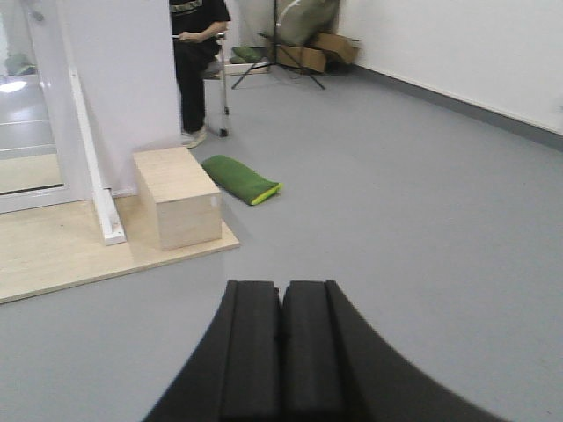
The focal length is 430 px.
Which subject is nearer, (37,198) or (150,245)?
(150,245)

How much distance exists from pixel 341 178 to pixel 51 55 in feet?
4.72

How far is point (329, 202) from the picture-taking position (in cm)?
207.7

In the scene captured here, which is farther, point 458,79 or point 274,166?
point 458,79

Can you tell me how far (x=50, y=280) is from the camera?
4.869 feet

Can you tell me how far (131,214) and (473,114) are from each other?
104.93 inches

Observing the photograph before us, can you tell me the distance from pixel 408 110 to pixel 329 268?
2232mm

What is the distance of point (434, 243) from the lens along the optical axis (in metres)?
1.80

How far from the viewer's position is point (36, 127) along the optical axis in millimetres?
1787

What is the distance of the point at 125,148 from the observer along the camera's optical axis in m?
1.96

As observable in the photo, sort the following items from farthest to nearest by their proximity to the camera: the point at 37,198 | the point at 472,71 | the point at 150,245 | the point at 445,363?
the point at 472,71 → the point at 37,198 → the point at 150,245 → the point at 445,363

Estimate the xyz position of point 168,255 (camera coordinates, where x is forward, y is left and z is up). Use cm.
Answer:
(163.9, 41.7, -21.8)

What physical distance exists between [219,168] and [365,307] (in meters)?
1.11

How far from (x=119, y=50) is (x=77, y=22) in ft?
0.57

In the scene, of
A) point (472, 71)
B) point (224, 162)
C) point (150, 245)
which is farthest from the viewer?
point (472, 71)

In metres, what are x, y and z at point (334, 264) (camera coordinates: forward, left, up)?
(1.654, -0.212, -0.255)

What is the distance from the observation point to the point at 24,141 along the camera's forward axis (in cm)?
178.9

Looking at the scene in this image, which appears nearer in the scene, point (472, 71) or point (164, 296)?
point (164, 296)

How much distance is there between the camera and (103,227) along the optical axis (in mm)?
1691

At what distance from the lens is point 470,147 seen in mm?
2798

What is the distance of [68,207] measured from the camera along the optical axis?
1917 mm

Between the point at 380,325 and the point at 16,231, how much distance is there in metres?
1.44

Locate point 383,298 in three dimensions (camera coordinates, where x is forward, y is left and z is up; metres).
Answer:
(1.497, -0.361, -0.348)
